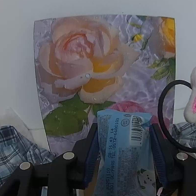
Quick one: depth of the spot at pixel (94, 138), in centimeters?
About 9.7cm.
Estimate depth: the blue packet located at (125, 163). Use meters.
Its depth is about 0.083m.
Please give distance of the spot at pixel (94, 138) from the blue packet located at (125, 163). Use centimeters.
I'd say 2.6cm.
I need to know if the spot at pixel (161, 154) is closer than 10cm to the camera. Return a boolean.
true
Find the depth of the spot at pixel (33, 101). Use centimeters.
It's 37.6cm away.
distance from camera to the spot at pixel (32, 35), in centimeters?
Estimated at 29.2cm.
